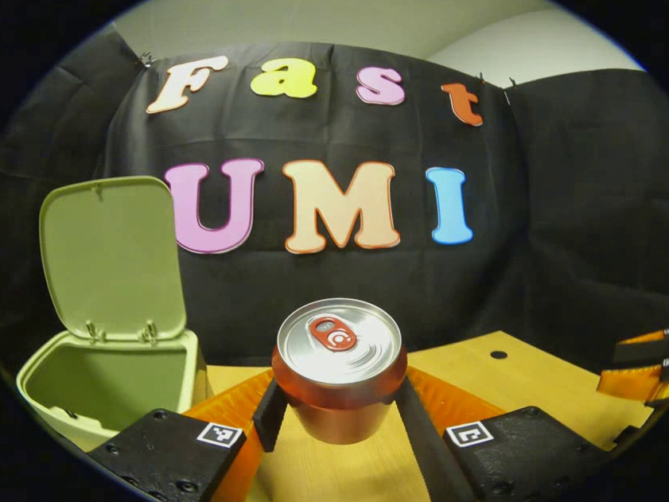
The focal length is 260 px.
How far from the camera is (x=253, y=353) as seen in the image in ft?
2.26

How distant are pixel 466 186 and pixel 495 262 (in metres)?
0.31

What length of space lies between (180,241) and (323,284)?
44.8 cm

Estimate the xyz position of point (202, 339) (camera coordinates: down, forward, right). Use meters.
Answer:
(0.309, 0.663, -0.414)

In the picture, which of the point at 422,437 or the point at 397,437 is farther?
the point at 397,437

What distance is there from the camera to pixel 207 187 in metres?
0.64

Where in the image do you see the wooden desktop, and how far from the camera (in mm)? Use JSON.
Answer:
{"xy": [536, 380], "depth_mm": 366}

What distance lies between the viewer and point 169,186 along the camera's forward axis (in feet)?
2.03

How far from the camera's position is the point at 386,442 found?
0.30 m

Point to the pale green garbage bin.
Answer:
(106, 380)

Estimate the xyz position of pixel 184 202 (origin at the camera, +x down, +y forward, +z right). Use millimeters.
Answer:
(-162, 632, -438)

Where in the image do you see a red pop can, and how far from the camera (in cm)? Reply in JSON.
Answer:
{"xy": [339, 380], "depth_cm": 8.7}

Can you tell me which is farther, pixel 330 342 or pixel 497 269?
pixel 497 269

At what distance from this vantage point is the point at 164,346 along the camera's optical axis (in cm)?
21.9

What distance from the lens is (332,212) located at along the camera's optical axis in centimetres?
70.3

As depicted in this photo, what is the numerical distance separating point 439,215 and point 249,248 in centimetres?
58.2

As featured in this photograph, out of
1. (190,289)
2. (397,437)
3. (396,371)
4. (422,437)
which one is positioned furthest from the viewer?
(190,289)

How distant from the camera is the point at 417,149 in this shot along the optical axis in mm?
733

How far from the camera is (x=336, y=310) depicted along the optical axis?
11.8 centimetres

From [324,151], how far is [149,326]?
0.67 m
